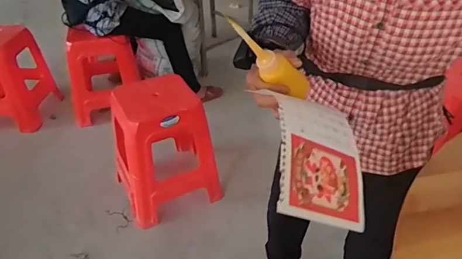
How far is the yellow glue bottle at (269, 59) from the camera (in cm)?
56.8
